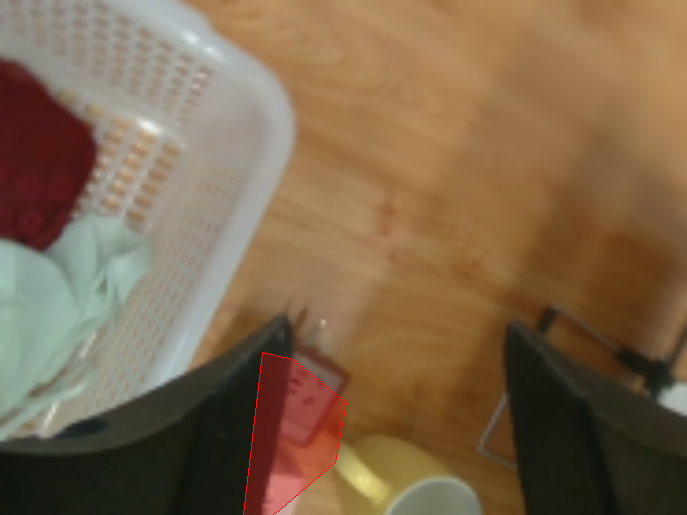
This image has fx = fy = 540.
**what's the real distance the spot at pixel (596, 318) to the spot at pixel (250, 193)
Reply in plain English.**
Just about 38.4 centimeters.

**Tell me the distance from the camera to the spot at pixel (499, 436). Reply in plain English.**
Around 47.5 centimeters.

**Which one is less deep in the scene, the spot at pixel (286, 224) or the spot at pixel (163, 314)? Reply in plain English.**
The spot at pixel (163, 314).

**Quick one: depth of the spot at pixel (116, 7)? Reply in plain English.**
25.3 centimeters or so.

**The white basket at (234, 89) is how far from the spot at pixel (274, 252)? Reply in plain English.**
Straight line: 14.0 centimeters.

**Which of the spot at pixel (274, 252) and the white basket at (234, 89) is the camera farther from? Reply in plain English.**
The spot at pixel (274, 252) is more distant.

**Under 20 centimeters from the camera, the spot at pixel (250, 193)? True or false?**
False.

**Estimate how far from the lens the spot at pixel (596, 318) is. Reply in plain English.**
Approximately 50.5 centimeters.

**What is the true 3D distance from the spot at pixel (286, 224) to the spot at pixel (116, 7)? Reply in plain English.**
About 17.8 centimeters.

